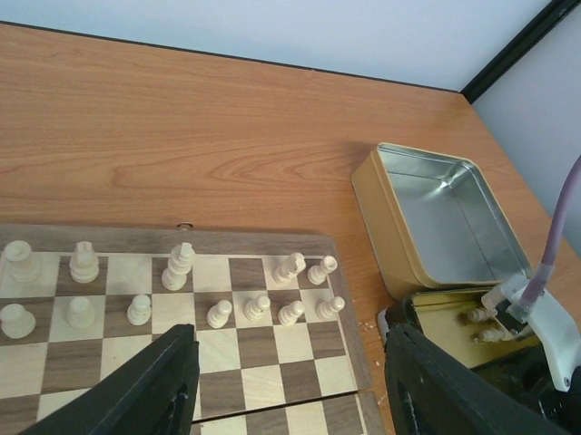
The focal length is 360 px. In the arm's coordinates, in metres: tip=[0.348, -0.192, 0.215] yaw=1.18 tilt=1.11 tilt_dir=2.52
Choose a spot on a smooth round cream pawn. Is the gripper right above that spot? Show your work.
Smooth round cream pawn: at (19, 322)
Spot straight below the gripper: (171, 422)
Gap right in the image ~ -0.101 m
Gap up in the image ~ 0.041 m
Image right, in the arm's axes = (cos(yaw), sin(yaw)) = (cos(1.18), sin(1.18)) = (0.381, 0.925)
Image up, in the arm's axes = (-sin(yaw), cos(yaw)) = (-0.925, 0.381)
Move = gap right * image right + gap up * image up = -0.101 * (0.381, 0.925) + 0.041 * (-0.925, 0.381) = (-0.076, -0.078) m
New position = tip + move = (0.348, -0.192) + (-0.076, -0.078) = (0.272, -0.270) m
Length of the move = sqrt((-0.076)**2 + (-0.078)**2) = 0.109 m
Lined up (within 0.02 m)? 0.109 >= 0.02, so no
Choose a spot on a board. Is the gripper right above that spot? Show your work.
Board: at (260, 364)
Spot straight below the gripper: (171, 422)
Gap right in the image ~ 0.054 m
Gap up in the image ~ 0.039 m
Image right, in the arm's axes = (cos(yaw), sin(yaw)) = (cos(1.18), sin(1.18)) = (0.381, 0.925)
Image up, in the arm's axes = (-sin(yaw), cos(yaw)) = (-0.925, 0.381)
Move = gap right * image right + gap up * image up = 0.054 * (0.381, 0.925) + 0.039 * (-0.925, 0.381) = (-0.016, 0.065) m
New position = tip + move = (0.348, -0.192) + (-0.016, 0.065) = (0.332, -0.127) m
Length of the move = sqrt((-0.016)**2 + 0.065**2) = 0.067 m
Lined up (within 0.02 m)? 0.067 >= 0.02, so no
